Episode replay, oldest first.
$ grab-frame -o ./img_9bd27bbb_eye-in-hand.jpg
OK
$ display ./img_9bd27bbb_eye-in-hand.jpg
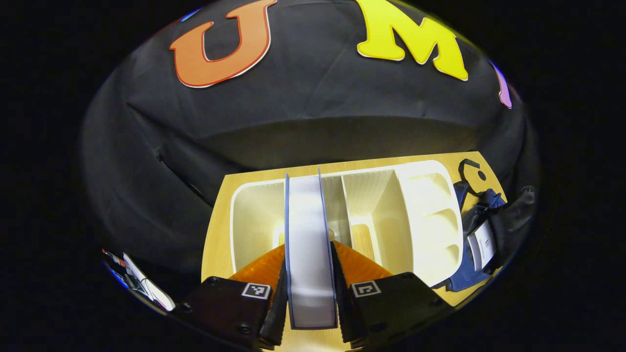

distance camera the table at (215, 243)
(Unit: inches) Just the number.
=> 11.6
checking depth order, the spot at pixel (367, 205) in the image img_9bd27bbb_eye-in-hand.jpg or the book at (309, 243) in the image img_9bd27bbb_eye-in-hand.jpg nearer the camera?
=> book at (309, 243) in the image img_9bd27bbb_eye-in-hand.jpg
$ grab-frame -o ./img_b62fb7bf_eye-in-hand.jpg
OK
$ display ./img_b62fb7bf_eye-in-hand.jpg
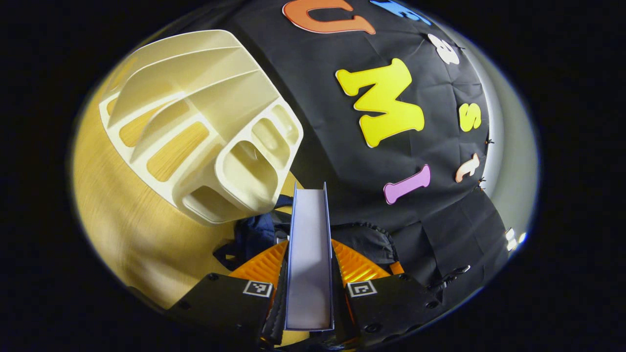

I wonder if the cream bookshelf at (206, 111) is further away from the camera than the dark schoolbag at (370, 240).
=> No
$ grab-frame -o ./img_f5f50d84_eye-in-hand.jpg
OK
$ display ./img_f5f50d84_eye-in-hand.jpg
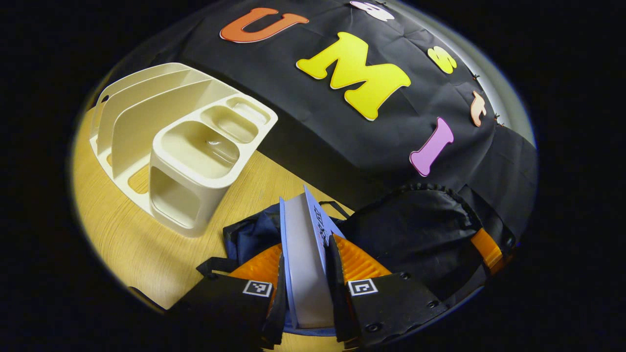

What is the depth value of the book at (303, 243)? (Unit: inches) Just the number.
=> 4.6
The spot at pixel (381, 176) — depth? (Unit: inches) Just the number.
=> 24.1
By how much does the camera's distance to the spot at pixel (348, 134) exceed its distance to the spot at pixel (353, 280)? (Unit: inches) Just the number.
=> 18.4
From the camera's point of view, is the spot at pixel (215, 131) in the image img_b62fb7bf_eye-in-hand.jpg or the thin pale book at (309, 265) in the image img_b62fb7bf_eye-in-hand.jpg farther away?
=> spot at pixel (215, 131) in the image img_b62fb7bf_eye-in-hand.jpg
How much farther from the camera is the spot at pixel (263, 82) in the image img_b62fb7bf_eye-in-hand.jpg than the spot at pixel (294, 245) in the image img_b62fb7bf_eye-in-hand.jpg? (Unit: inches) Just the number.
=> 4.9
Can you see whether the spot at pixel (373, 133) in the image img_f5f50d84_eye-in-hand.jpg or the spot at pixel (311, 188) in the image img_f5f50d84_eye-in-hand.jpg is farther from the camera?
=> spot at pixel (311, 188) in the image img_f5f50d84_eye-in-hand.jpg
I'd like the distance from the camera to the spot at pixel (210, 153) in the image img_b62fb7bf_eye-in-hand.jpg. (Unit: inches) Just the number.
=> 11.3
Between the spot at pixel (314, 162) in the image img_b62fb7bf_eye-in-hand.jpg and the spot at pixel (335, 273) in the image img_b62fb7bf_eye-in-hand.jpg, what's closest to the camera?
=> spot at pixel (335, 273) in the image img_b62fb7bf_eye-in-hand.jpg
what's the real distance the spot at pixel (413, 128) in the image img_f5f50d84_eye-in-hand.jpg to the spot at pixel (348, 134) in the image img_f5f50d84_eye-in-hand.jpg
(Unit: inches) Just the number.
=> 11.9
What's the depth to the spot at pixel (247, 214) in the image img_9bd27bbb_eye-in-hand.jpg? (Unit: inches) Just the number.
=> 9.1
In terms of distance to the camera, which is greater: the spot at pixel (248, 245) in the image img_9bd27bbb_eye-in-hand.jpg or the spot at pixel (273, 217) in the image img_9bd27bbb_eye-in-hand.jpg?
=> spot at pixel (273, 217) in the image img_9bd27bbb_eye-in-hand.jpg
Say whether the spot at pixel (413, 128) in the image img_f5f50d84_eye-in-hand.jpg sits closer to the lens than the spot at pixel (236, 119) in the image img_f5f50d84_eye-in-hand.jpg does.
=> No
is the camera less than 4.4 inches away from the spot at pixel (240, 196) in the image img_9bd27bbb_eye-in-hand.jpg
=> No
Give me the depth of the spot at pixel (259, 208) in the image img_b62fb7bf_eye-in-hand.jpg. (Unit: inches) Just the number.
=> 7.8
